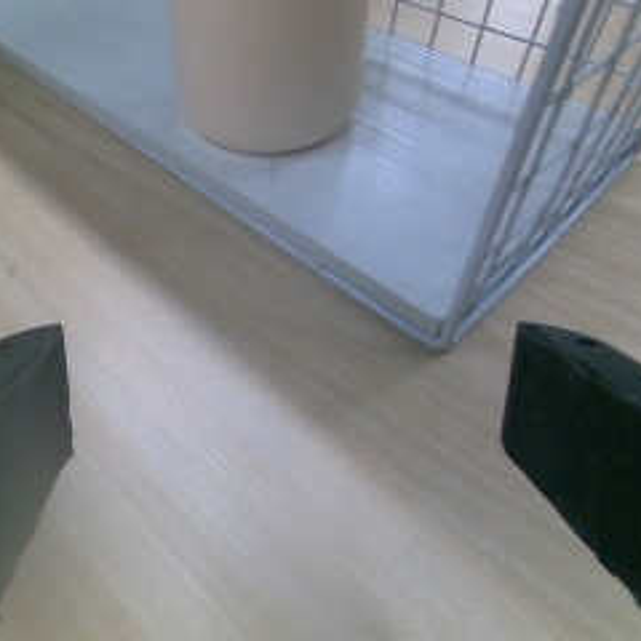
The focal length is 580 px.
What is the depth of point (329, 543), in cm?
16.4
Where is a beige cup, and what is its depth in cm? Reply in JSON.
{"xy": [268, 52], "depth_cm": 21.4}
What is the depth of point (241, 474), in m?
0.178
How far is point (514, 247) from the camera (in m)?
0.210
